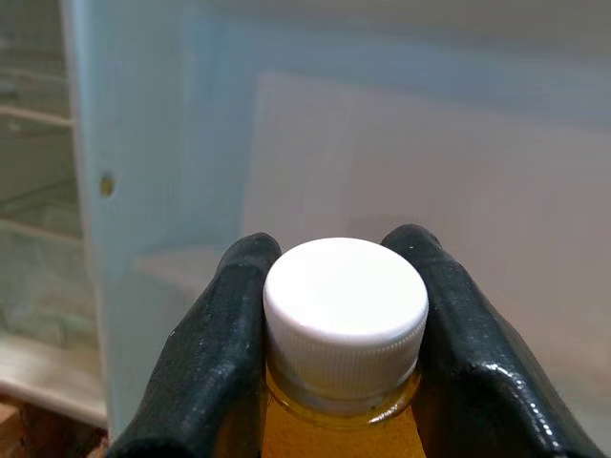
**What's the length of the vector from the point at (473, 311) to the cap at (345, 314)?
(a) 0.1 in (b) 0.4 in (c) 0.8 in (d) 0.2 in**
c

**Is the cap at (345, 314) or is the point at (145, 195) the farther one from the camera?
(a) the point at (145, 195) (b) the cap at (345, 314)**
a

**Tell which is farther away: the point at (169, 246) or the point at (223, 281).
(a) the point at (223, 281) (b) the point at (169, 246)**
b

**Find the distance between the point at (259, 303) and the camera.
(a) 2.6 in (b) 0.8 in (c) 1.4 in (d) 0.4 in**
a

